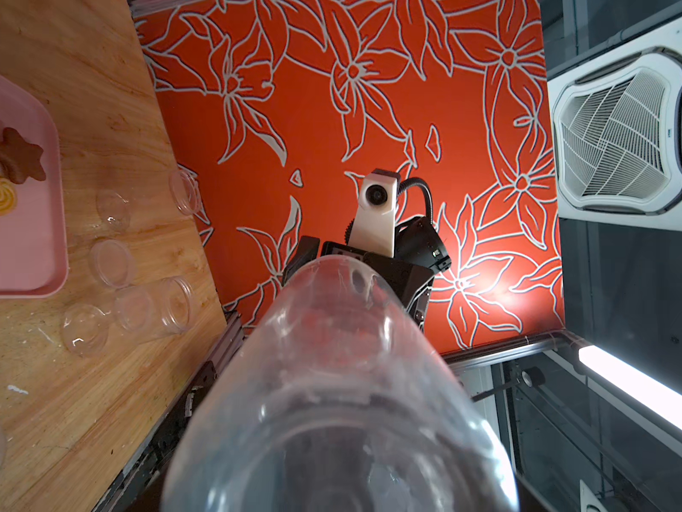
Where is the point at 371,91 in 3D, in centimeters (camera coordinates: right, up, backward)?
(7.4, 38.1, -70.2)

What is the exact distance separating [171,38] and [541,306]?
1.171m

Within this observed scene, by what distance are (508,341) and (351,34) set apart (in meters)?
0.880

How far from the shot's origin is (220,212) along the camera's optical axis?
74.9cm

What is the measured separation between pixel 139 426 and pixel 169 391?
0.075 m

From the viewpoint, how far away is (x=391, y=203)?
303mm

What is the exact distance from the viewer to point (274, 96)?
69.5 centimetres

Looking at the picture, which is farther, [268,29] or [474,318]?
[474,318]

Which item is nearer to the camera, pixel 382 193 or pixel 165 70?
pixel 382 193

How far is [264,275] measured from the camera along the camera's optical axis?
0.792 meters

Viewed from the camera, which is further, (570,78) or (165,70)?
(570,78)

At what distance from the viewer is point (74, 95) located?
387 mm

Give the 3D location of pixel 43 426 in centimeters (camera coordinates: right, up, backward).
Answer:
(-28.9, -15.4, -27.4)

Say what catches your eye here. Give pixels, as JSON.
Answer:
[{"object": "clear jar", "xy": [340, 399]}]

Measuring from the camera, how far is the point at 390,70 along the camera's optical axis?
27.30 inches

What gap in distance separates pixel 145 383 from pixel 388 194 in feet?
1.394

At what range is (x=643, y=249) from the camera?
2.265m

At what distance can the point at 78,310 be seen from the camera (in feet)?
1.092
